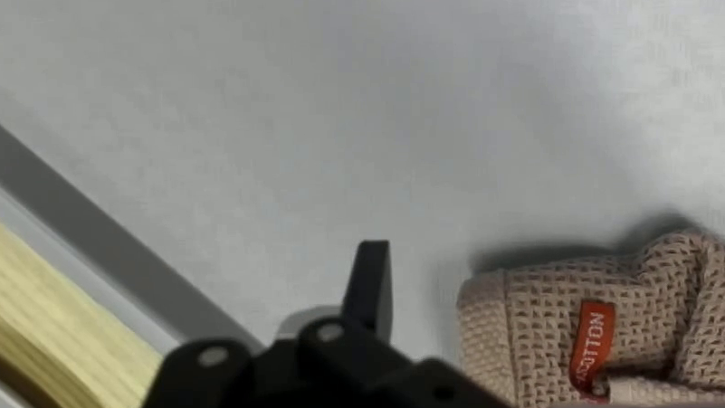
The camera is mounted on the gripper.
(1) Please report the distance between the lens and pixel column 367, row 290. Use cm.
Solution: 13.1
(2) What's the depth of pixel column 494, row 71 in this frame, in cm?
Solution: 22.3
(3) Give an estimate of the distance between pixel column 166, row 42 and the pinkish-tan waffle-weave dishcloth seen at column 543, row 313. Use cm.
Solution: 16.0
